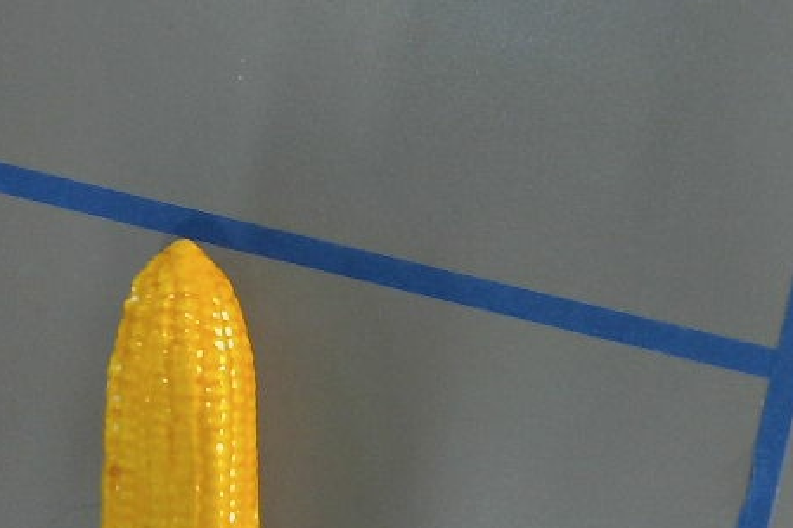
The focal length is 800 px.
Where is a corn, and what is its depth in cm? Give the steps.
Pixel: (182, 523)
Edge pixels: (104, 431), (255, 431)
Apparent size = 255 - 104 = 151 px
Physical size ≈ 4.4 cm
Depth = focal length * physical size / apparent size = 800 * 4.4 / 151 = 23.3 cm
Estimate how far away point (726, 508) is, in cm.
26.2
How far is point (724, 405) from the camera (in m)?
0.262
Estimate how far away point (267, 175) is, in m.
0.268
